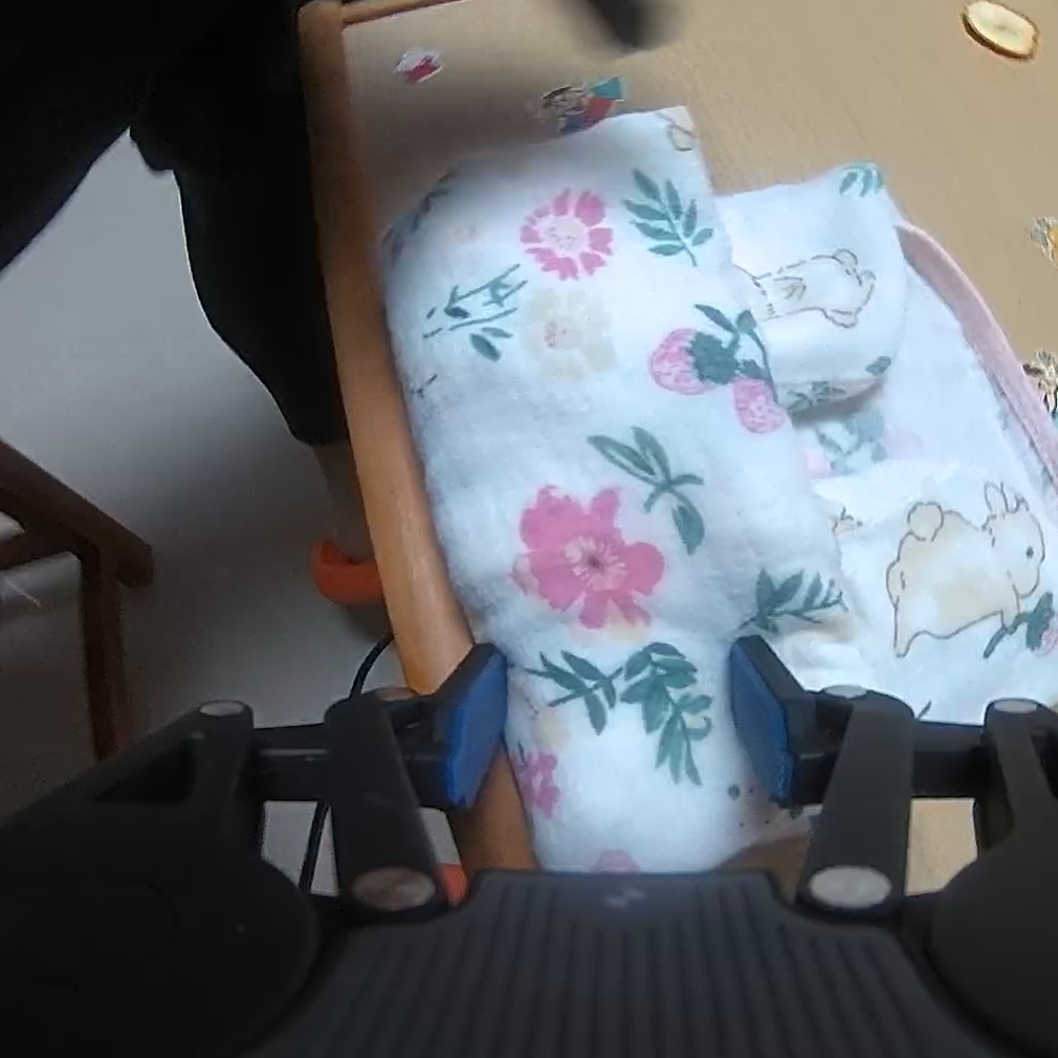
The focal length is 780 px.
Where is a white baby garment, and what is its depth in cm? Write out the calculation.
Pixel: (630, 512)
Opposite edges: (445, 558), (799, 448)
Size in pixels = √((799 - 445)² + (558 - 448)²) = 371 px
Physical size ≈ 8.1 cm
Distance = focal length × physical size / size in pixels = 780 × 8.1 / 371 = 17.0 cm
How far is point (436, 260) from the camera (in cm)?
17.7
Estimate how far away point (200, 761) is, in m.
0.07
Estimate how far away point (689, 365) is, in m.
0.17
